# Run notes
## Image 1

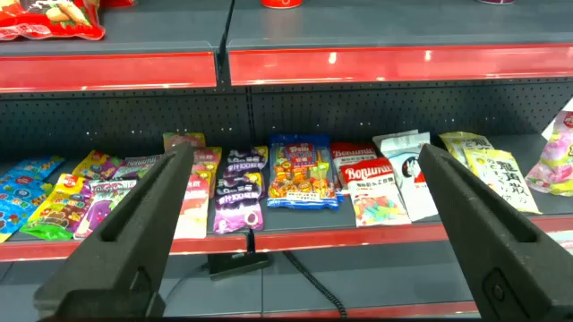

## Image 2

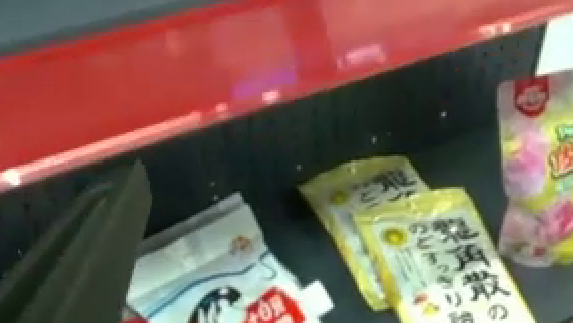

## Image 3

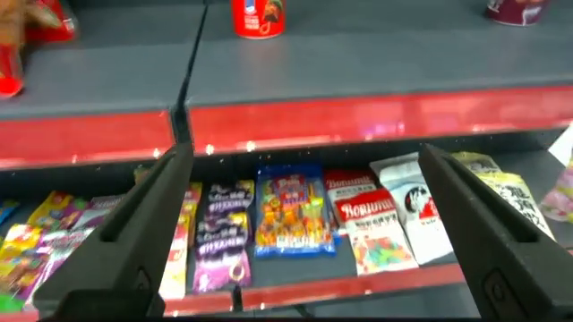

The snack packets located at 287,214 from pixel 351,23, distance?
~382 mm
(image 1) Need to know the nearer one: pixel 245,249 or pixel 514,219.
pixel 514,219
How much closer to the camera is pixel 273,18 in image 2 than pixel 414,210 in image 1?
421 mm
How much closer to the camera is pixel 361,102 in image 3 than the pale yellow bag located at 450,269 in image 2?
359 mm
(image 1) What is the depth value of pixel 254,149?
~777 mm
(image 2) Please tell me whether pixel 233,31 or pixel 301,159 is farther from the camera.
pixel 301,159
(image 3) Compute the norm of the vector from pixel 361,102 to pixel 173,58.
~210 mm
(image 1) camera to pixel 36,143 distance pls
~778 mm
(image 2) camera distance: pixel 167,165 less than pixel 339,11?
nope
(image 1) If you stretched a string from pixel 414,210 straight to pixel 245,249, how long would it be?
~389 mm
